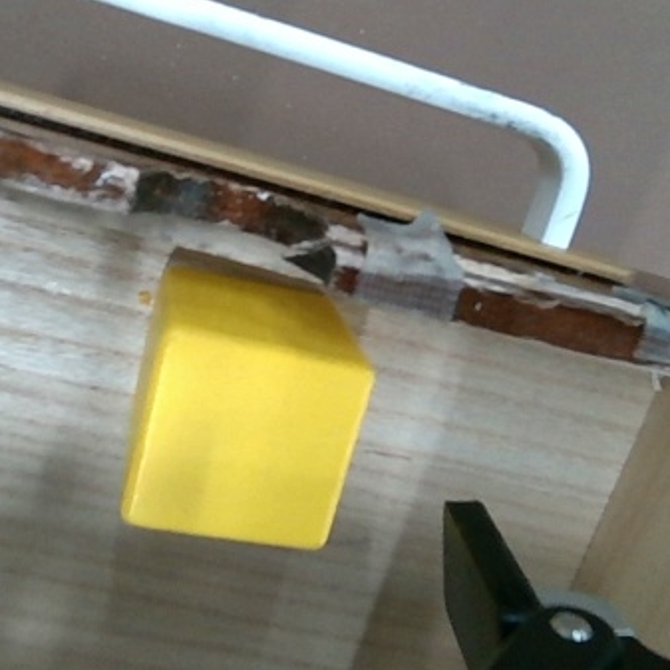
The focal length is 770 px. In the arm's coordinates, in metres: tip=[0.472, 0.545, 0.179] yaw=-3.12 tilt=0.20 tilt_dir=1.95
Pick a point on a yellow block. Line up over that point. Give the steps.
Yellow block: at (247, 398)
Going straight down, the gripper lands at: (218, 513)
Gap right in the picture ≈ 0.008 m
Gap up in the picture ≈ 0.027 m
Picture right, in the arm's axes = (cos(yaw), sin(yaw)) = (cos(-3.12), sin(-3.12)) = (-1.000, -0.022)
Picture up, in the arm's axes = (-sin(yaw), cos(yaw)) = (0.022, -1.000)
Move = gap right × picture right + gap up × picture up = 0.008 × (-1.000, -0.022) + 0.027 × (0.022, -1.000) = (-0.007, -0.027) m
Target = tip + move = (0.472, 0.545) + (-0.007, -0.027) = (0.465, 0.518) m
Length of the move = √((-0.007)² + (-0.027)²) = 0.028 m
Lined up before moving (within 0.02 m)? 0.028 ≥ 0.02, so no
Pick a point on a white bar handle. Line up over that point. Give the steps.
White bar handle: at (227, 36)
Going straight down, the gripper lands at: (218, 513)
Gap right in the picture ≈ 0.006 m
Gap up in the picture ≈ 0.098 m
Picture right, in the arm's axes = (cos(yaw), sin(yaw)) = (cos(-3.12), sin(-3.12)) = (-1.000, -0.022)
Picture up, in the arm's axes = (-sin(yaw), cos(yaw)) = (0.022, -1.000)
Move = gap right × picture right + gap up × picture up = 0.006 × (-1.000, -0.022) + 0.098 × (0.022, -1.000) = (-0.004, -0.098) m
Target = tip + move = (0.472, 0.545) + (-0.004, -0.098) = (0.468, 0.447) m
Length of the move = √((-0.004)² + (-0.098)²) = 0.098 m
Lined up before moving (within 0.02 m)? 0.098 ≥ 0.02, so no
